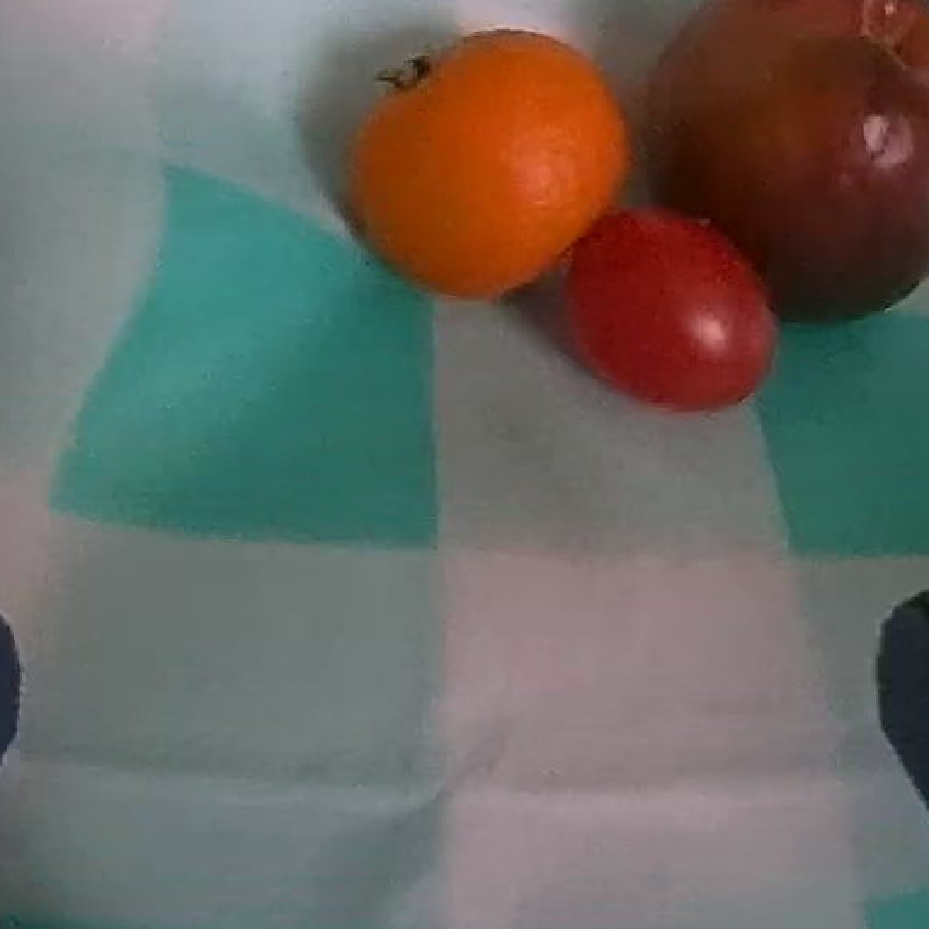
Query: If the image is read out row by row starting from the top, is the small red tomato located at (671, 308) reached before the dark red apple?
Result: no
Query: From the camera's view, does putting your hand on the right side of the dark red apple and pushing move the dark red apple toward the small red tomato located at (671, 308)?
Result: yes
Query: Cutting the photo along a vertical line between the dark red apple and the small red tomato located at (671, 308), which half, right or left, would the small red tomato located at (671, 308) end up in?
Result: left
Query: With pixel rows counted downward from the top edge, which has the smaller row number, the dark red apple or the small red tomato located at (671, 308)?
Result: the dark red apple
